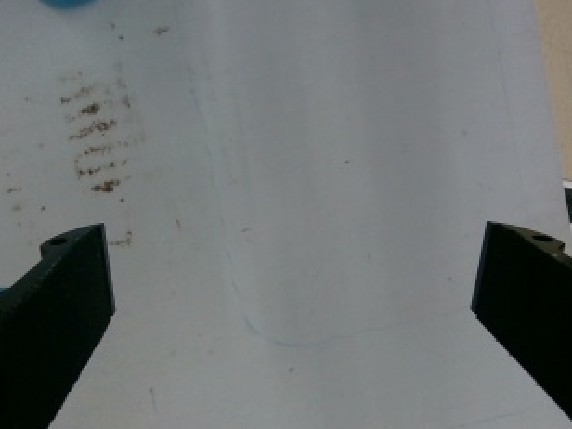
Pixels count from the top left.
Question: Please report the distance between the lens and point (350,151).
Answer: The camera is 24.1 cm from point (350,151).

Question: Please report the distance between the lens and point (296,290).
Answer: The camera is 24.3 cm from point (296,290).

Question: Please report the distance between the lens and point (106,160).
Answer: The camera is 22.5 cm from point (106,160).

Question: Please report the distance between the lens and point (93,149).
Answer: The camera is 22.4 cm from point (93,149).

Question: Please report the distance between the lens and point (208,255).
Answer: The camera is 23.5 cm from point (208,255).

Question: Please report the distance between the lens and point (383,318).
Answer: The camera is 25.0 cm from point (383,318).

